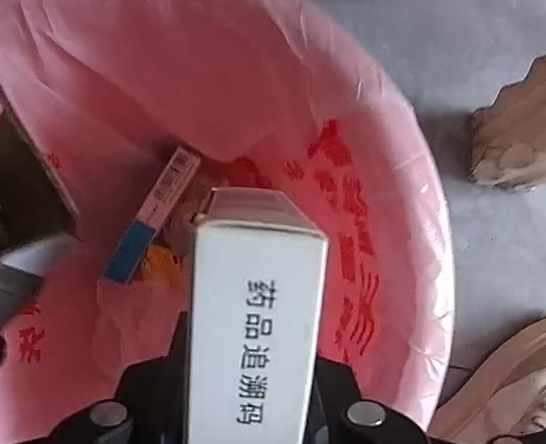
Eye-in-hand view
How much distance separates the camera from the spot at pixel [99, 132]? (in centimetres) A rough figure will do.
About 27 cm.
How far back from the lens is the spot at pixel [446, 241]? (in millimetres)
About 138 mm.
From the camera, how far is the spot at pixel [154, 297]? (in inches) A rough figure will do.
About 12 in.
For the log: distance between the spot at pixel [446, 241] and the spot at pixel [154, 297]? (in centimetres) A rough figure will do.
About 22 cm.
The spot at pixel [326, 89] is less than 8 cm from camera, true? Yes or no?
No.
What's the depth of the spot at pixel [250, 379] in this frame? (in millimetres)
About 72 mm.
